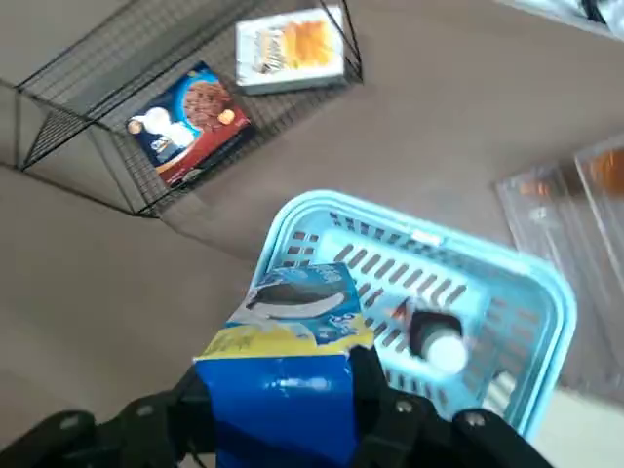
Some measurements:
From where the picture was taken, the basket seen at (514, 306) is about 45.5 centimeters away.
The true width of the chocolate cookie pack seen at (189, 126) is 15.1 centimeters.
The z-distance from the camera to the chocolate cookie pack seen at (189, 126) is 55.2 centimeters.
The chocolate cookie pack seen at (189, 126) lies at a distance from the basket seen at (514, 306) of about 50.3 centimeters.
